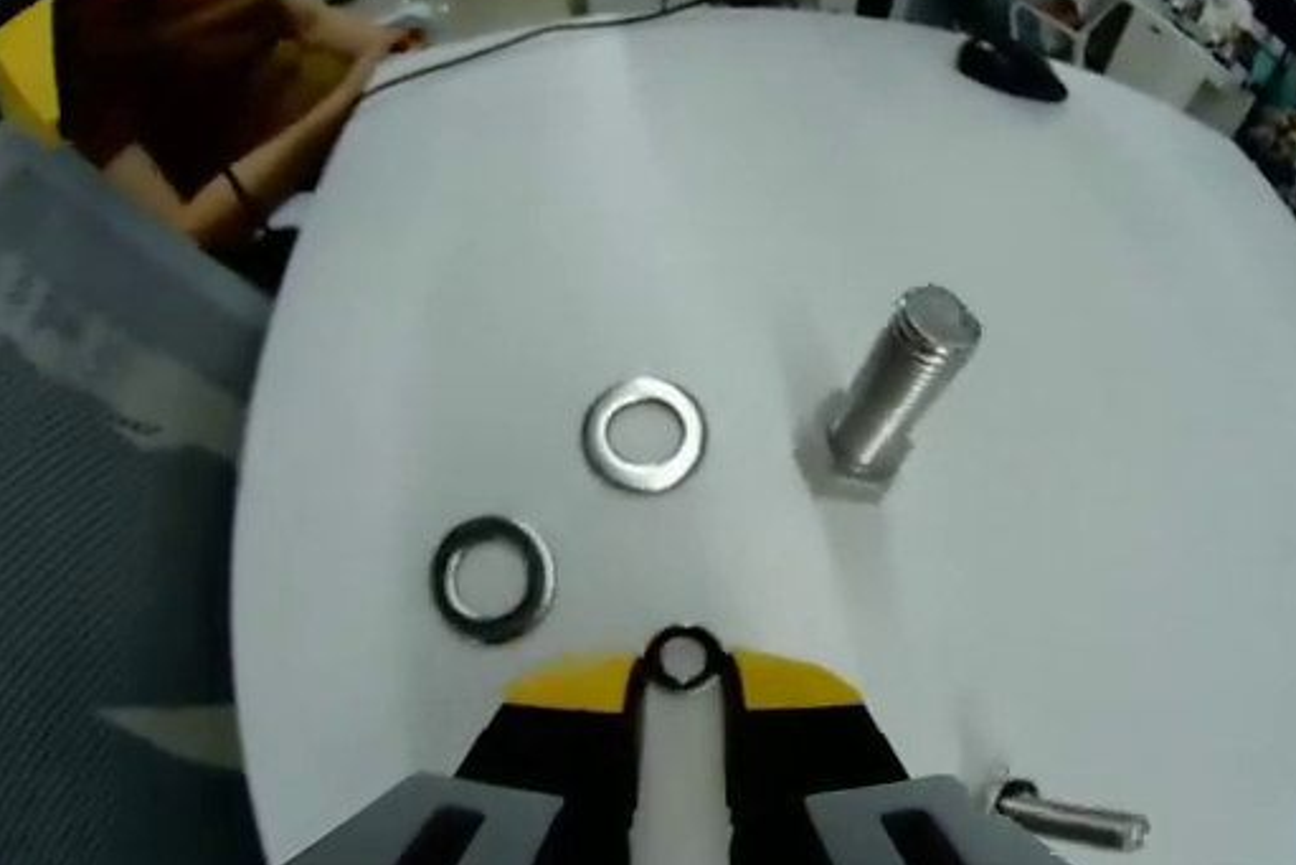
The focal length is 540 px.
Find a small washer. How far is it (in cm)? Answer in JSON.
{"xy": [640, 478], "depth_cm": 14.9}
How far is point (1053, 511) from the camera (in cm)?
14.2
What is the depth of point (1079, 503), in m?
0.143
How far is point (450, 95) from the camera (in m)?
0.257
